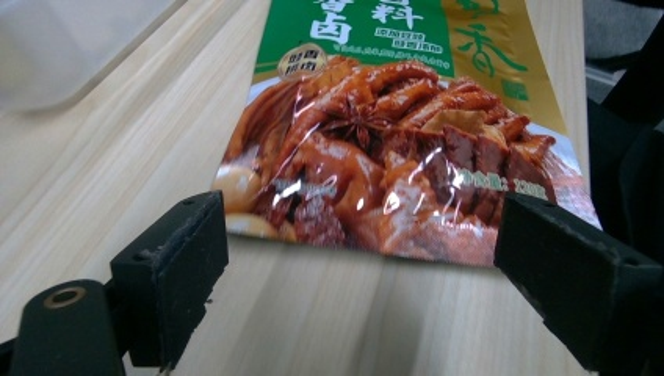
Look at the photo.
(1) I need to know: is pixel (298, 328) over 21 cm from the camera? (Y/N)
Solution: N.
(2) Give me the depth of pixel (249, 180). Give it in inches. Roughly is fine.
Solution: 5 in.
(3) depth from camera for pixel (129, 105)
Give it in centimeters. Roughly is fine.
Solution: 16 cm.
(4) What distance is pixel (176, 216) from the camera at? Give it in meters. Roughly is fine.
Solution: 0.08 m.
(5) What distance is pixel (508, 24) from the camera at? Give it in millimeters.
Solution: 208 mm.
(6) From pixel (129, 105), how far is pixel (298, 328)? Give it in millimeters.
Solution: 127 mm.
